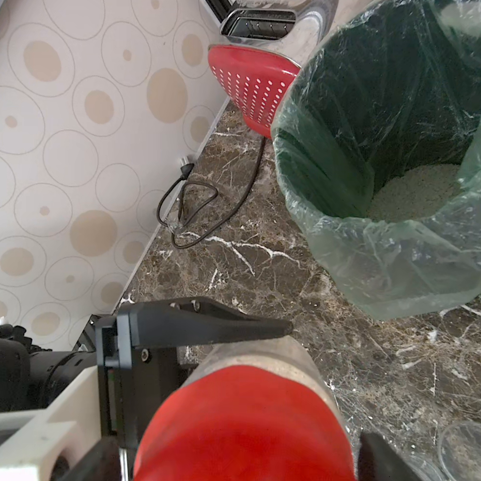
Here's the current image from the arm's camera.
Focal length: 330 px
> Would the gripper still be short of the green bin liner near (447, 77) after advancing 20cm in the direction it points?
yes
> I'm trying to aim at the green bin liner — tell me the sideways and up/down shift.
right 19cm, up 10cm
